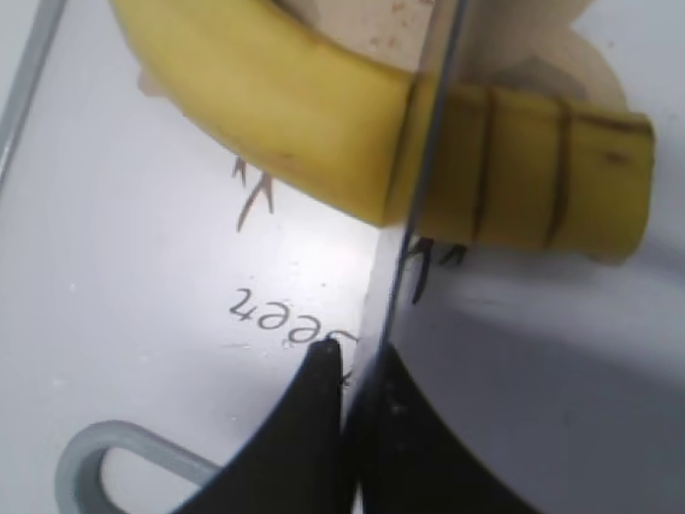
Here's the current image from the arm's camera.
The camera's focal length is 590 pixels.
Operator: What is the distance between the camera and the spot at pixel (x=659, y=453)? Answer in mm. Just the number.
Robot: 150
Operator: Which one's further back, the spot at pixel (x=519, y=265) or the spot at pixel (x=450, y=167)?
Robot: spot at pixel (x=519, y=265)
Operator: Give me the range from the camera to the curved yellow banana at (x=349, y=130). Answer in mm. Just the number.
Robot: 128
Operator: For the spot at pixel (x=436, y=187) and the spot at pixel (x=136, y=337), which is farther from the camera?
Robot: spot at pixel (x=136, y=337)
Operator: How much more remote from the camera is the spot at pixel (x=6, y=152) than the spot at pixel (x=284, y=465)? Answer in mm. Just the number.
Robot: 105
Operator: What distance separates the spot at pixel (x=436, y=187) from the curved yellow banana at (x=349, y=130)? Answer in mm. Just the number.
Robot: 23
